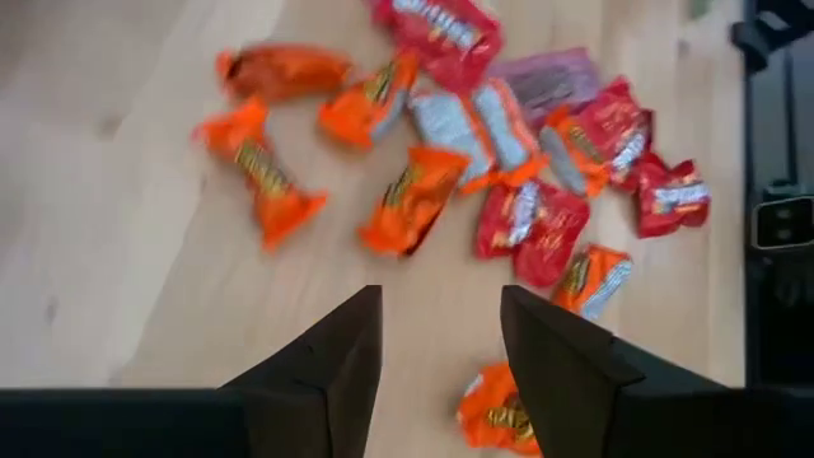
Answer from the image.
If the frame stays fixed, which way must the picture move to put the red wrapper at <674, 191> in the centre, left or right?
left
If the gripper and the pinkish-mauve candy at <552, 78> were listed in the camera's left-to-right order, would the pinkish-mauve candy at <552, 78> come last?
yes
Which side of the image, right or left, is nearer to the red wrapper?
right
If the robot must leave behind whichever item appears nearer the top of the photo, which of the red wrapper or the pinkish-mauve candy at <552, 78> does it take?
the red wrapper
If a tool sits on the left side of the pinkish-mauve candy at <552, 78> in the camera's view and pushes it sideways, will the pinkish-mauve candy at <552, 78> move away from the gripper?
yes
